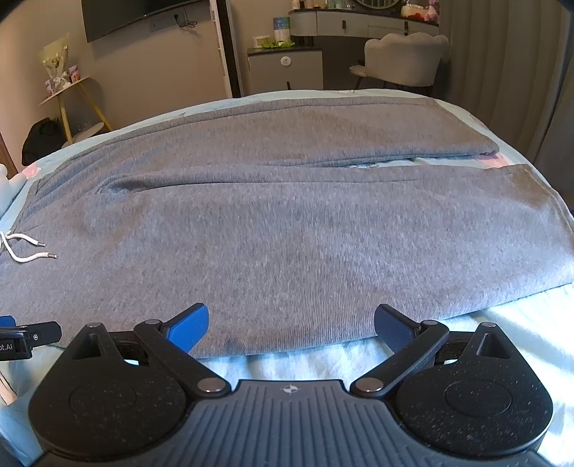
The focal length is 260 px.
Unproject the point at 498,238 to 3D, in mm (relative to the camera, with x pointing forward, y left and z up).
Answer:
(226, -225, 5)

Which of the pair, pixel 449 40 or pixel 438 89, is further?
pixel 438 89

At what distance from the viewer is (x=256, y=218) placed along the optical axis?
0.254 m

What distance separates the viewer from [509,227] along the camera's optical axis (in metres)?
0.232

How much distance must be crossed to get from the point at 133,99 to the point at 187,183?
191.3cm

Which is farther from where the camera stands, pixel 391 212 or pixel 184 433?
pixel 391 212

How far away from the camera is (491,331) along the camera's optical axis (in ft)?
0.237

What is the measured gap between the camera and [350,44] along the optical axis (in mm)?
1195

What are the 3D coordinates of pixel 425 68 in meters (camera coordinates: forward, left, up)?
(1.065, -0.713, 0.919)

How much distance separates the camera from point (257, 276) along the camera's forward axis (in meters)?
0.221

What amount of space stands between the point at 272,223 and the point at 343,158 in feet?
0.496

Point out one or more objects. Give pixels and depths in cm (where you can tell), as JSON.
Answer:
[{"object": "fluffy chair", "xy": [405, 59], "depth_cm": 102.9}, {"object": "grey cabinet", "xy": [287, 70], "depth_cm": 126.8}, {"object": "dark screen", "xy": [136, 13]}, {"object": "pants", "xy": [287, 234], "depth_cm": 24.4}]

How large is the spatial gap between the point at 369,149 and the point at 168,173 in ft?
0.857

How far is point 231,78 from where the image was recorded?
55.37 inches

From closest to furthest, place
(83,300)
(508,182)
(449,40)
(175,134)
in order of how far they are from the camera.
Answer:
(83,300) → (508,182) → (175,134) → (449,40)

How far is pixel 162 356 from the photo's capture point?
6.7cm

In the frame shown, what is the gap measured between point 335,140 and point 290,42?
4.575 feet

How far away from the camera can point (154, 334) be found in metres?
0.078
